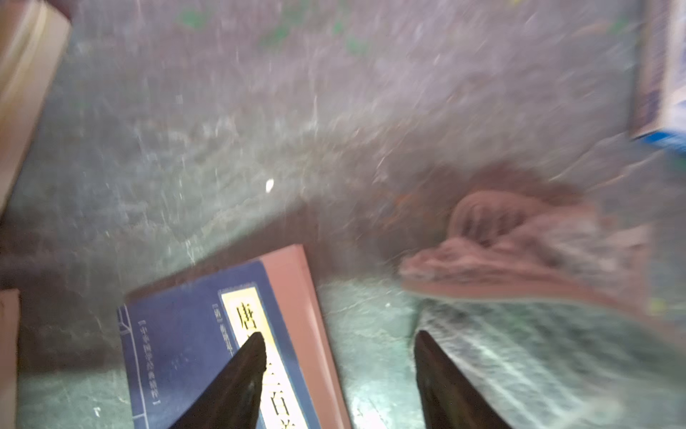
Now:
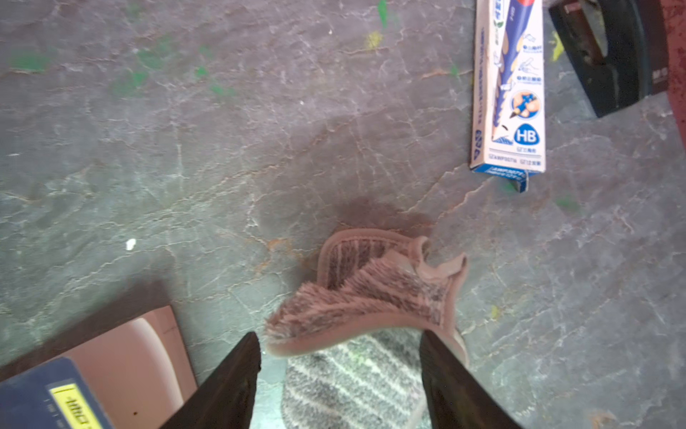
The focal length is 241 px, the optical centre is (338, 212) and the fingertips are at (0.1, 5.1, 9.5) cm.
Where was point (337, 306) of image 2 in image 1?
[495, 264]
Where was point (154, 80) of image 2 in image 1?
[295, 35]
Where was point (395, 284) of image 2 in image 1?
[572, 243]
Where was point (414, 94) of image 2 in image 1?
[566, 51]
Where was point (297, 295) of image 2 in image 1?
[442, 246]
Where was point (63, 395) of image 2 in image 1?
[235, 300]
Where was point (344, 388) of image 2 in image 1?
[490, 350]
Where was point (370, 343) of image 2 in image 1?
[534, 312]
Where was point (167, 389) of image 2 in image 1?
[307, 319]
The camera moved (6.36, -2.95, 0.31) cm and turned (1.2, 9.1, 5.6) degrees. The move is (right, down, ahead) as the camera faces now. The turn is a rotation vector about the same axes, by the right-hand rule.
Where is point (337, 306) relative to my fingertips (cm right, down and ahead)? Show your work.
Match in image 1: (495, 264)
Lens distortion: small
Without the rotation = (495, 264) rotated by (-1.2, -9.1, -5.6) degrees = (450, 252)
Parallax in x = 450 − 337 = 113 px
Pixels from centre = 450 − 338 = 112 px
Depth = (focal length × move right − pixels from centre × move ahead) / parallax = (241 × 6.36 − 112 × 0.31) / 113 = (1532.76 − 34.72) / 113 = 1498.04 / 113 = 13.3 cm
Right of the camera ≈ 0.0 cm
Down from the camera ≈ 4.9 cm
Offset = (right, down, depth) − fingertips = (0.0, 4.9, 13.3) − (0.1, 5.1, 9.5) = (-0.1, -0.2, 3.8) cm
Between the fingers? no
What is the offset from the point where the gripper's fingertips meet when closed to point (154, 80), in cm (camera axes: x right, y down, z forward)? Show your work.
Match in image 1: (295, 35)
Lens distortion: small
Without the rotation = (295, 35) rotated by (-1.2, -9.1, -5.6) degrees = (237, 41)
Parallax in x = 237 − 154 = 83 px
Pixels from centre = 237 − 338 = -101 px
Depth = (focal length × move right − pixels from centre × move ahead) / parallax = (241 × 6.36 − (-101) × 0.31) / 83 = (1532.76 − (-31.31)) / 83 = 1564.07 / 83 = 18.8 cm
Right of the camera ≈ -14.4 cm
Down from the camera ≈ -9.6 cm
Offset = (right, down, depth) − fingertips = (-14.4, -9.6, 18.8) − (0.1, 5.1, 9.5) = (-14.5, -14.7, 9.3) cm
Between the fingers? no
